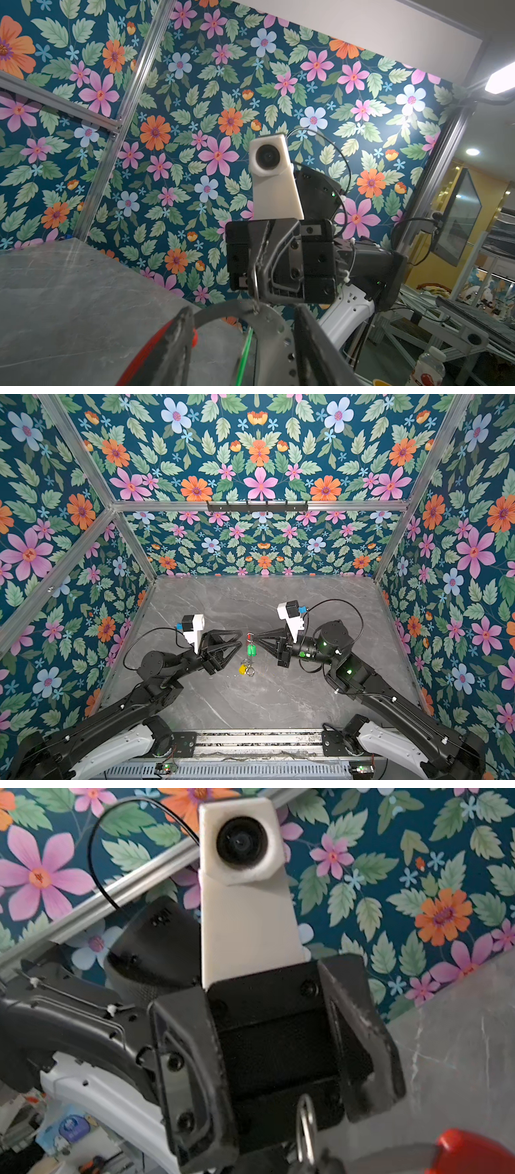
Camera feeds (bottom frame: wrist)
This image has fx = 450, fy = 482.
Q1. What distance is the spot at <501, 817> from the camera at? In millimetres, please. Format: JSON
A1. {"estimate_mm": 680}

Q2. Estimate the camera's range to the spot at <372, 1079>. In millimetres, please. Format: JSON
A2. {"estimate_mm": 162}

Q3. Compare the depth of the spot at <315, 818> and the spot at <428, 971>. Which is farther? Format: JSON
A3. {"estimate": "spot at <428, 971>"}

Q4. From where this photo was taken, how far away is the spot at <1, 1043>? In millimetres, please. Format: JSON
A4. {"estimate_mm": 455}

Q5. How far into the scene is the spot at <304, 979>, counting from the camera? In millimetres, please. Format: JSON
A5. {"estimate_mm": 206}

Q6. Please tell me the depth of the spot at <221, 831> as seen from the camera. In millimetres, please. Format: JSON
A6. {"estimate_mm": 197}

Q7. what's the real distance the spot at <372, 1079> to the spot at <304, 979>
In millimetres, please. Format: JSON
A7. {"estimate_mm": 58}

